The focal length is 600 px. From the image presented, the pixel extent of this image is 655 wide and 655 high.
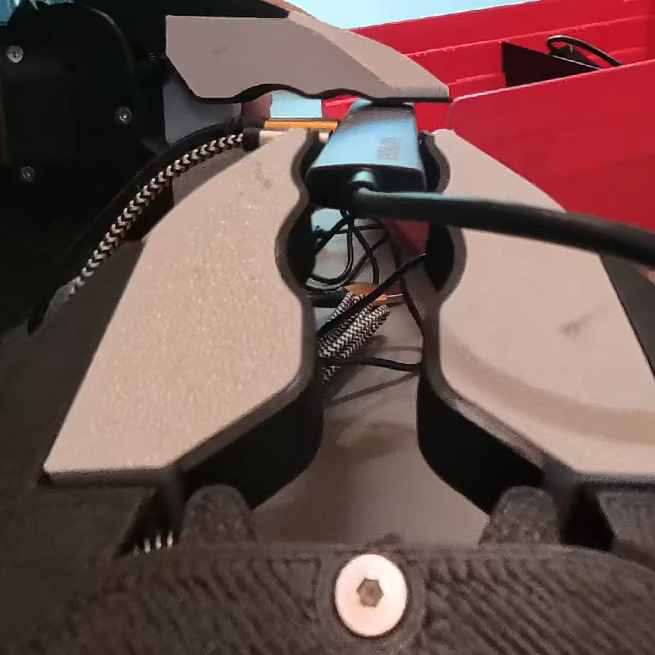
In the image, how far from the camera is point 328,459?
0.765 ft

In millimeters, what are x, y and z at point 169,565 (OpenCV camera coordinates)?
(-13, 19, 60)

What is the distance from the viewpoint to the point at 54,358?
0.266 ft

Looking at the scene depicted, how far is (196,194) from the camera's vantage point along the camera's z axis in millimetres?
104

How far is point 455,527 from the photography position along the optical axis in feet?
0.67

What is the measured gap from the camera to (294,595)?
0.06 meters

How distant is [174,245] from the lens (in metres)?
0.10

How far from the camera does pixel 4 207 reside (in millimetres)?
260

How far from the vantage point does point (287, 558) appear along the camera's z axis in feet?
0.20

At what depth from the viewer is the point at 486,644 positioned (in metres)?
0.05
